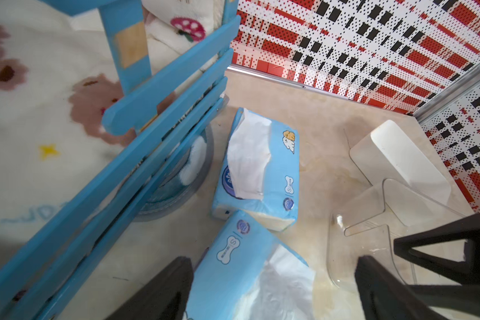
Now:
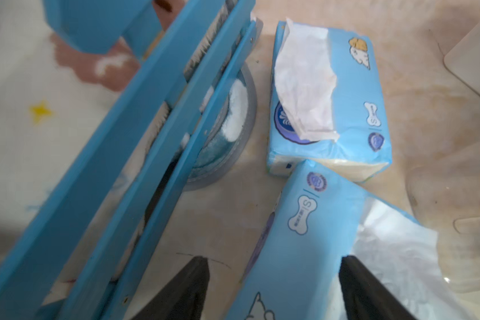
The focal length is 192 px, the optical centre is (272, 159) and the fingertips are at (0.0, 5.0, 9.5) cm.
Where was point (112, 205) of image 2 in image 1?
[83, 226]
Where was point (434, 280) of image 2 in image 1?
[306, 302]
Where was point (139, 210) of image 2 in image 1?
[97, 233]
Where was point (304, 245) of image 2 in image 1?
[225, 272]
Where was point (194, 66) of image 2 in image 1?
[170, 130]
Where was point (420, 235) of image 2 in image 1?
[305, 272]
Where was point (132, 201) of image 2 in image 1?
[97, 225]
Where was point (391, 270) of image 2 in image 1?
[277, 291]
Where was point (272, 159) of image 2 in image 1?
[215, 206]
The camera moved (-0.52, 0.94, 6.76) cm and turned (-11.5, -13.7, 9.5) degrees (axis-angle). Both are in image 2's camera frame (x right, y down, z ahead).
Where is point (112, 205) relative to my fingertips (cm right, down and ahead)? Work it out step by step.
Same point in image 1: (83, 226)
Lens distortion: small
Without the rotation = (83, 226) rotated by (11.5, 13.7, -9.5) degrees = (171, 198)
Shift in x = 171 − 112 = 59 px
Pixels from centre = 171 − 272 = -101 px
Depth = (focal length × move right − pixels from centre × move ahead) ÷ shift = (192 × (-0.52) − (-101) × 6.76) ÷ 59 = (-99.84 − (-682.76)) ÷ 59 = 582.92 ÷ 59 = 9.9 cm
Right of the camera ≈ -8.3 cm
Down from the camera ≈ 2.2 cm
Offset = (right, down, depth) − fingertips = (-8.3, 2.2, 9.9) − (0.0, 5.0, 9.5) = (-8.3, -2.8, 0.4) cm
Between the fingers? no
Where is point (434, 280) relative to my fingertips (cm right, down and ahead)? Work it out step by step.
Same point in image 1: (306, 302)
Lens distortion: small
Without the rotation = (306, 302) rotated by (11.5, 13.7, -9.5) degrees = (369, 248)
Shift in x = 369 − 434 = -65 px
Pixels from centre = 369 − 272 = 97 px
Depth = (focal length × move right − pixels from centre × move ahead) ÷ shift = (192 × (-0.52) − 97 × 6.76) ÷ (-65) = (-99.84 − 655.72) ÷ (-65) = -755.56 ÷ (-65) = 11.6 cm
Right of the camera ≈ 9.8 cm
Down from the camera ≈ 6.9 cm
Offset = (right, down, depth) − fingertips = (9.8, 6.9, 11.6) − (0.0, 5.0, 9.5) = (9.8, 1.9, 2.1) cm
Between the fingers? no
